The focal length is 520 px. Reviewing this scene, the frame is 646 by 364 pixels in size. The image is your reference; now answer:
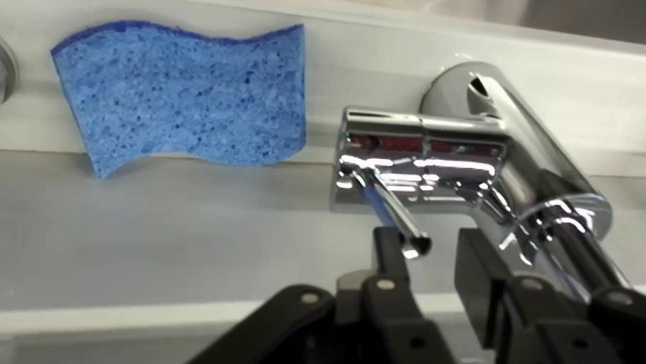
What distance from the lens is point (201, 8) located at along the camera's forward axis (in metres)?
0.239

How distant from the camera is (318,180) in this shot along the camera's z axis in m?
0.299

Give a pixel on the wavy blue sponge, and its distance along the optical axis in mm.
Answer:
(188, 94), 247 mm

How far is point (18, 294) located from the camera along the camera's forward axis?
209 millimetres

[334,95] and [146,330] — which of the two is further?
[334,95]

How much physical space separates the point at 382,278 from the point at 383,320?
0.023 m

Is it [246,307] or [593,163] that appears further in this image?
[593,163]

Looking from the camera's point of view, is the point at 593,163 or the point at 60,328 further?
the point at 593,163

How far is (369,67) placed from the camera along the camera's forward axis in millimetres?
277

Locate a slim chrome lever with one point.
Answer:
[400, 204]

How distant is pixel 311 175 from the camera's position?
301 millimetres

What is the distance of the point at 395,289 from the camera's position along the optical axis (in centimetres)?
12.4

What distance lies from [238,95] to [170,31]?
4.1 centimetres

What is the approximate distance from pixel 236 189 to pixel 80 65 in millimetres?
96

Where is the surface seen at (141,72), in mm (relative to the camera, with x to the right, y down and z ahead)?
(-79, -48, 232)

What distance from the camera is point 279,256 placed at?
25.1 centimetres

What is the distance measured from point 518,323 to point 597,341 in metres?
0.019

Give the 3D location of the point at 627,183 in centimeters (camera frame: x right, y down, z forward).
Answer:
(21.8, 0.1, 37.0)

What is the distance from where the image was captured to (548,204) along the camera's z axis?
21.6cm
